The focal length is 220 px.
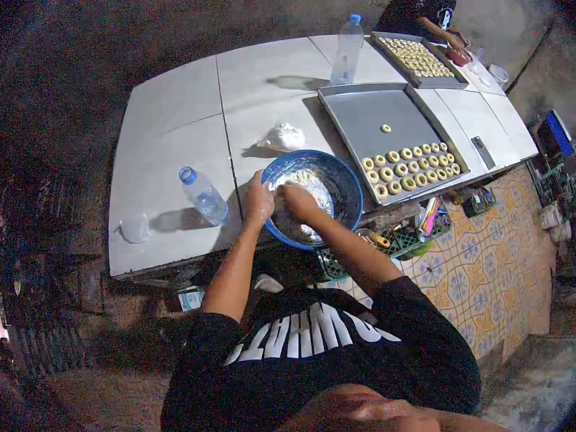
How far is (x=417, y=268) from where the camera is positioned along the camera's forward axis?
142.2 centimetres

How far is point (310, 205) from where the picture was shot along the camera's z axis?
0.509m

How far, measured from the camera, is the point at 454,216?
1.546 m

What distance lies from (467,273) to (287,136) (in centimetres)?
185.7

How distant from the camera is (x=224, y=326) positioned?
0.385m

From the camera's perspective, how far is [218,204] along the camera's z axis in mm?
561

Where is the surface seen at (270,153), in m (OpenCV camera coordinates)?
(-0.050, -0.180, 0.617)

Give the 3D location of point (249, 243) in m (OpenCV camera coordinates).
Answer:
(-0.080, 0.058, 0.457)

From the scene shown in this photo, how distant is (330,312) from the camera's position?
1.175 ft

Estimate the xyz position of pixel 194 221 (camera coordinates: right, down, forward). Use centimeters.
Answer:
(-25.5, 1.4, 56.6)

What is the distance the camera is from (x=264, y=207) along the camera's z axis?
1.587 feet

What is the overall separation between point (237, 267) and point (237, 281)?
30 mm

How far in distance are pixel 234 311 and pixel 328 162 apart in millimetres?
450

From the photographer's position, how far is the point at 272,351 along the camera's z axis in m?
0.270

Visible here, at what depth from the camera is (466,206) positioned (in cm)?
149.6
